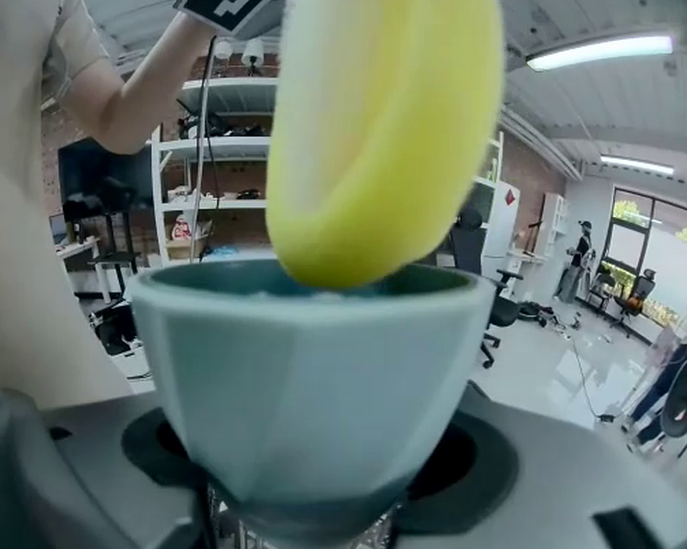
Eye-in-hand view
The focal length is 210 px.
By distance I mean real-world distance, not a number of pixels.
Question: How far from the spot at column 129, row 347 is the spot at column 220, row 201?
Answer: 1.14 metres

Question: Find the distance between the spot at column 480, row 212 and the camera.
Answer: 2.10 metres

Question: Answer this for the image: the spot at column 456, row 224 closer to the camera than the spot at column 220, row 201? Write 1 for yes and 0 for no.
Answer: 0

Question: Let me know the depth of the spot at column 217, row 112.
Answer: 1.37 metres

Question: The spot at column 157, row 146 — depth?
Answer: 0.91 metres

Question: The spot at column 492, row 338 is how far from the camera?
Answer: 1.67 metres

Question: How far away from the viewer does the spot at column 129, row 347 sit?
Answer: 0.82 metres

Question: How distant is the spot at column 480, row 212 from the spot at column 157, row 146?
Answer: 2.98 metres

